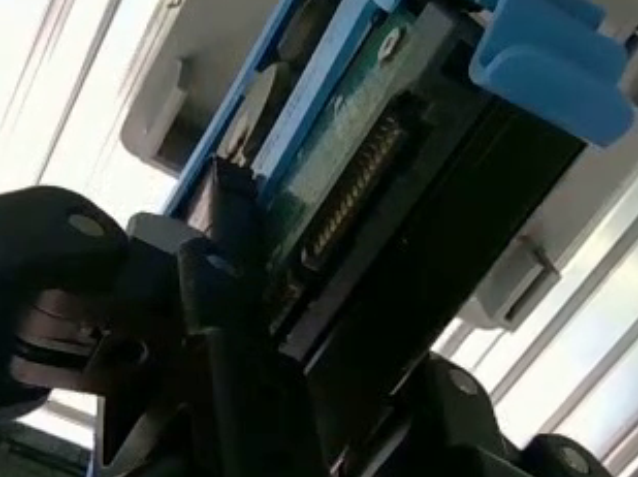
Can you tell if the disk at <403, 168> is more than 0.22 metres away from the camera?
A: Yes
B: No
B
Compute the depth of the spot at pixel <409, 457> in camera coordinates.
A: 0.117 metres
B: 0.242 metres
A
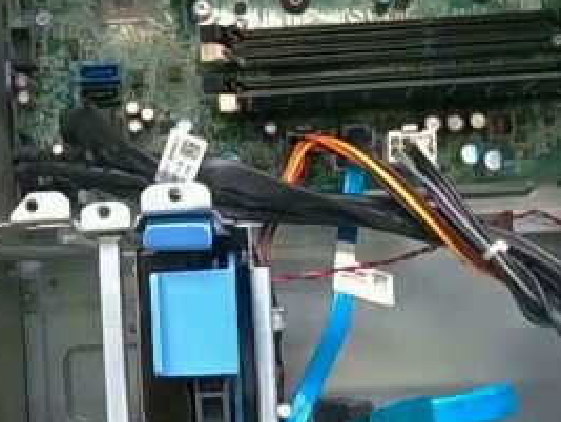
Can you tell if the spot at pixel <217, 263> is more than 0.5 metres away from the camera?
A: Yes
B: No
B
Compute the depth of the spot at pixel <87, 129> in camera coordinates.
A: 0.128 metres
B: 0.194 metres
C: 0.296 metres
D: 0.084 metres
C
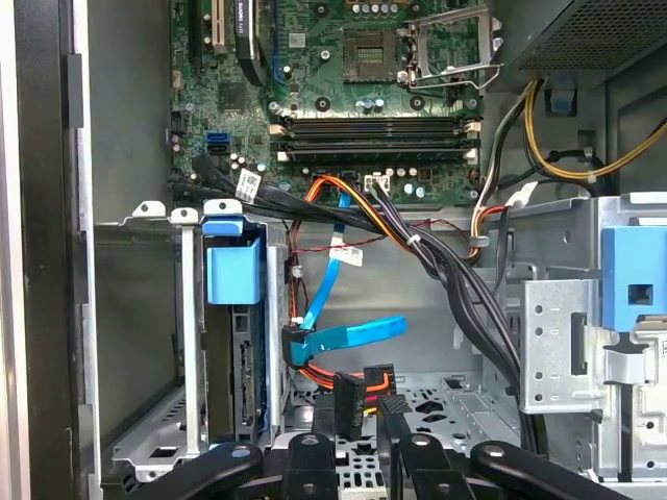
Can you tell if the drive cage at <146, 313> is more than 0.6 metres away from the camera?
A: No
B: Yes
A
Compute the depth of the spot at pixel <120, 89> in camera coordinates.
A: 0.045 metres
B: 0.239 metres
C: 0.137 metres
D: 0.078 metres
B
